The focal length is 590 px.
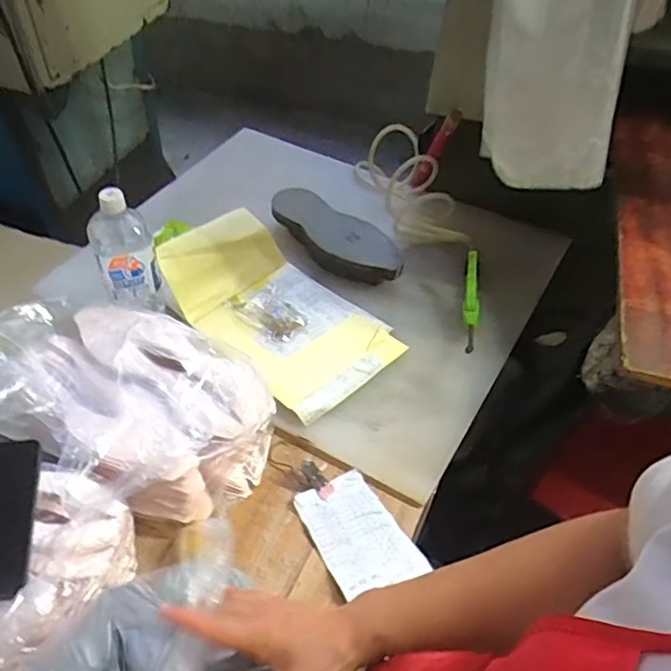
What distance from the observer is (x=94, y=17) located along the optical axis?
3.930 ft

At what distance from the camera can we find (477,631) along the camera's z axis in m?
0.410

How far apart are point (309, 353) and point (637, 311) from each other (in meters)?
0.403

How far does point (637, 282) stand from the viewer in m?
0.693

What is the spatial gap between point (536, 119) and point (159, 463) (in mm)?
584

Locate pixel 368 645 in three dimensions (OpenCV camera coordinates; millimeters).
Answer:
(23, 223, 410)

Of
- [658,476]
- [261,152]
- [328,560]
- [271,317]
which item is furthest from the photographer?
[261,152]

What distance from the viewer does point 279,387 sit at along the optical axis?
31.47 inches

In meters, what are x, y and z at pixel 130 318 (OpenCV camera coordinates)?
(-0.257, -0.020, 0.725)

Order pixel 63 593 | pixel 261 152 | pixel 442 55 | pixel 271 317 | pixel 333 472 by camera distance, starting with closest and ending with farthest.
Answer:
pixel 63 593
pixel 333 472
pixel 271 317
pixel 442 55
pixel 261 152

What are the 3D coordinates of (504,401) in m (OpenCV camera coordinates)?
(0.227, 0.091, 0.819)

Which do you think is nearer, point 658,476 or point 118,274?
point 658,476

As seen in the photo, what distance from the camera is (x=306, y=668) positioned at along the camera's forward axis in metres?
0.400

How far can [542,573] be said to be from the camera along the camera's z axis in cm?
41.4

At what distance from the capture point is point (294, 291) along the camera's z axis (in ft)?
3.051

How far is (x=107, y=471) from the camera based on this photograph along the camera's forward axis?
0.603 m

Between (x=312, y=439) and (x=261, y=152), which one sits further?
(x=261, y=152)

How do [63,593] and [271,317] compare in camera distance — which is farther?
[271,317]

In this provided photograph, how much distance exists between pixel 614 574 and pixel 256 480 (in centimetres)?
42.3

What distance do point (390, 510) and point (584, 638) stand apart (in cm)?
45.6

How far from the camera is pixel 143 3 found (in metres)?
1.296

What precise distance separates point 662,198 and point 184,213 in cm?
85.3

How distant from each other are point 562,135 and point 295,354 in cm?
42.6
